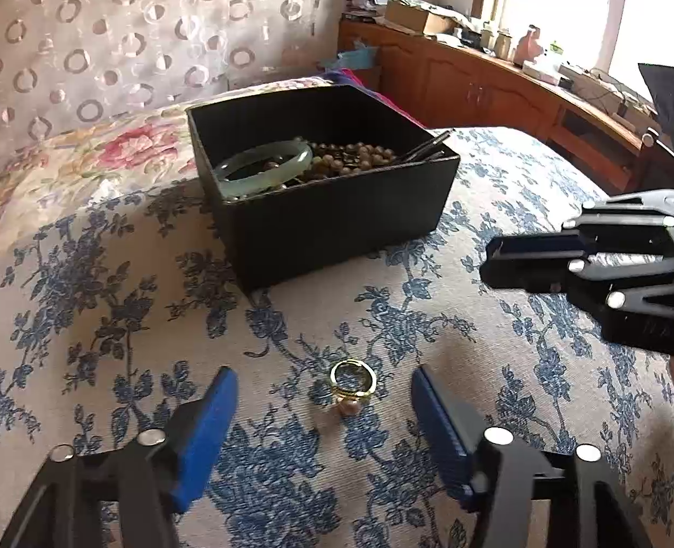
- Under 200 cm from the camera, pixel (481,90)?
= Yes
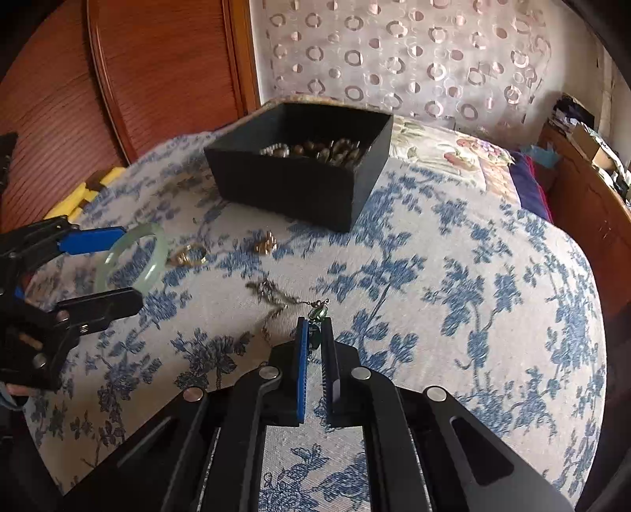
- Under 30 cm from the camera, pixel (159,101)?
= No
